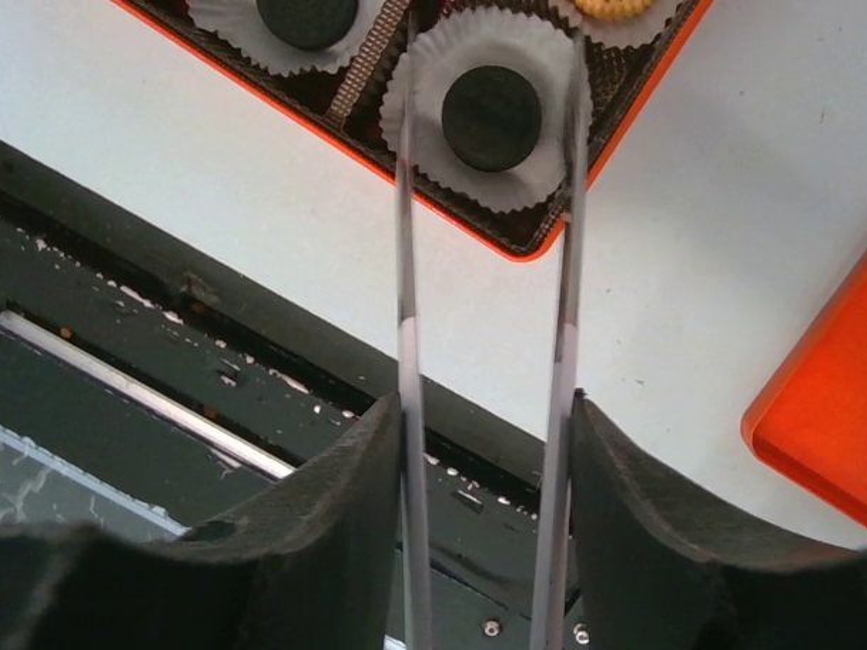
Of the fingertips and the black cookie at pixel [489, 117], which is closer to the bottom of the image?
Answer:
The fingertips
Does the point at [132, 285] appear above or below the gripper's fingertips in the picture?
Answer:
Above
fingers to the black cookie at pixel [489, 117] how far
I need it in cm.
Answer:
About 18.2 cm
